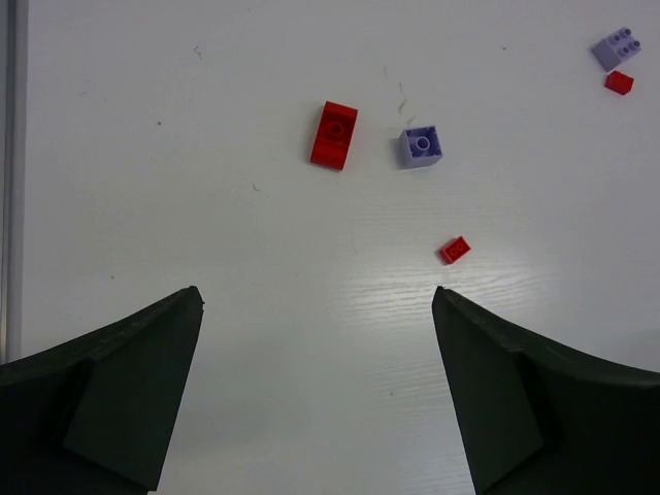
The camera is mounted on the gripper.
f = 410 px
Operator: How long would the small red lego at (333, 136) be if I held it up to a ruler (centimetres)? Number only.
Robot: 5.7
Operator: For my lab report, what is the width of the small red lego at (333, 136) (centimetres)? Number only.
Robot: 3.0
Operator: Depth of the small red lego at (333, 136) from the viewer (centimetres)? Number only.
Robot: 36.9
